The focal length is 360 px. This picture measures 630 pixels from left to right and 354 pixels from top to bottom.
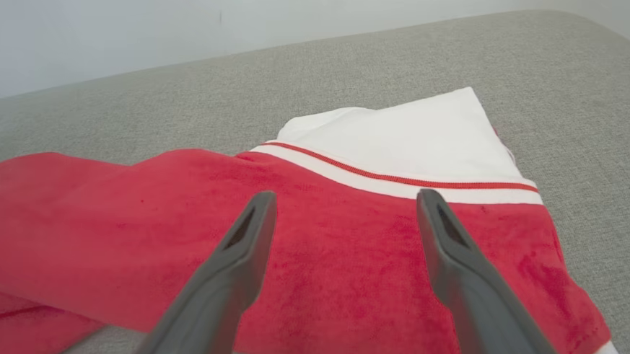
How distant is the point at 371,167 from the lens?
0.660ft

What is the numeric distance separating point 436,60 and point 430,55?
0.60 inches

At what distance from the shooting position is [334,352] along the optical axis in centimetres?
14.6

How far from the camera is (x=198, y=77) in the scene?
0.381 meters

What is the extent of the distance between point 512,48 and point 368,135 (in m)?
0.213

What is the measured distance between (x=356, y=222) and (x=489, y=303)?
11.1 centimetres

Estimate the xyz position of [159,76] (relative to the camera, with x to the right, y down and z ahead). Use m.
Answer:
(-0.169, -0.110, 0.409)

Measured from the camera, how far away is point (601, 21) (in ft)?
1.818

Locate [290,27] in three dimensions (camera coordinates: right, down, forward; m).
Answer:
(-0.038, -0.240, 0.583)

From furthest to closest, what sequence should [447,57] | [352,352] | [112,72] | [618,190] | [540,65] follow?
[112,72], [447,57], [540,65], [618,190], [352,352]

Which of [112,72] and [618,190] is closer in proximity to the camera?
[618,190]

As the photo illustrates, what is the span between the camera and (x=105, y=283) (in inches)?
6.81

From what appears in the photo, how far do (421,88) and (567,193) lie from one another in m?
0.143

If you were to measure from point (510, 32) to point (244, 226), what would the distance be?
0.388 m

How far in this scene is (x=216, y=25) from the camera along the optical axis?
0.584 metres

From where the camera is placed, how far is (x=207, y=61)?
0.425 metres

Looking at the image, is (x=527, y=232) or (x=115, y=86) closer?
(x=527, y=232)

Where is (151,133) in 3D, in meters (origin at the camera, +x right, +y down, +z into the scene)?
(-0.130, -0.035, 0.300)

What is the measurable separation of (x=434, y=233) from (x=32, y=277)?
0.195 metres

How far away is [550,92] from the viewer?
0.258 meters

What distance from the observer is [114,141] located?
29.9 centimetres

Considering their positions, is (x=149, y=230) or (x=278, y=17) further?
(x=278, y=17)

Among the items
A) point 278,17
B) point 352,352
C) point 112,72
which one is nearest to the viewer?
point 352,352
